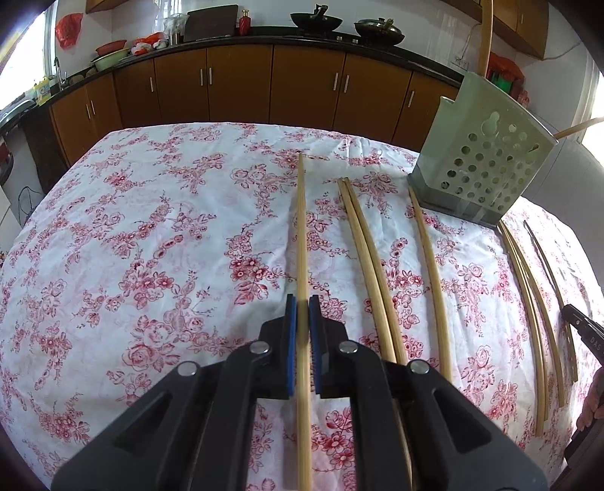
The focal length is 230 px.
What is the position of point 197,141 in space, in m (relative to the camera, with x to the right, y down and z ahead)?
(-0.125, -0.129, 0.243)

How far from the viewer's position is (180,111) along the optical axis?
114.3 centimetres

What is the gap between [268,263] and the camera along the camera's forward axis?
0.147 meters

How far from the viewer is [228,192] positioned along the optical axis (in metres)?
0.186

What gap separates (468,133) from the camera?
13.8 centimetres

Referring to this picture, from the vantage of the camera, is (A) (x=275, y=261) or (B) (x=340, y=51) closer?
(A) (x=275, y=261)

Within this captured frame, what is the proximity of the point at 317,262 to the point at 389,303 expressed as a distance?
0.054 metres

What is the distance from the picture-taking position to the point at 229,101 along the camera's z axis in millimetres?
1115

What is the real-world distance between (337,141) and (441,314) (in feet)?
0.762

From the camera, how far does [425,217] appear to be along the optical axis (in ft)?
0.645

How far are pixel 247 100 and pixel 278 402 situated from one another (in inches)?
55.02

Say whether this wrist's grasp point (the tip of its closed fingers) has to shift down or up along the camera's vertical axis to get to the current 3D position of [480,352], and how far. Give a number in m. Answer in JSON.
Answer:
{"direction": "down", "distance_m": 0.042}

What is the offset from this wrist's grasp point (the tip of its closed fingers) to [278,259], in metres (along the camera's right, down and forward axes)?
(-0.014, -0.027, 0.019)

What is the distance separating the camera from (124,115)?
3.604ft

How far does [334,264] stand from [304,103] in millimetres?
1264

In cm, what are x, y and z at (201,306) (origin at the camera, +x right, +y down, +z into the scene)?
(-5.8, 3.4, 12.3)

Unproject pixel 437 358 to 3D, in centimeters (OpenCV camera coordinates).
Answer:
(8.6, 7.1, 11.5)

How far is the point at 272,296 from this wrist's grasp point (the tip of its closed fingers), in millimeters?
17

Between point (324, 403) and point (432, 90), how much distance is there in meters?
1.479

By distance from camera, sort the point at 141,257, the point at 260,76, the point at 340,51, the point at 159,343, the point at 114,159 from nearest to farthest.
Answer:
1. the point at 159,343
2. the point at 141,257
3. the point at 114,159
4. the point at 340,51
5. the point at 260,76

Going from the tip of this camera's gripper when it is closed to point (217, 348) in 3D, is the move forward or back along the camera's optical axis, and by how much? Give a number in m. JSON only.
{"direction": "back", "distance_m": 0.022}

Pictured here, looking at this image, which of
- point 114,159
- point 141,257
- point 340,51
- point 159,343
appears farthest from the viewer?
point 340,51

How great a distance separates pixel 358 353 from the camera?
0.072 meters

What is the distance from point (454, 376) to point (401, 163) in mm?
244

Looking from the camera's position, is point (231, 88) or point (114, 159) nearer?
point (114, 159)

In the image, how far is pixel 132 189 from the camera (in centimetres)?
17.9

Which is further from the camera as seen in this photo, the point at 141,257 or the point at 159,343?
the point at 141,257
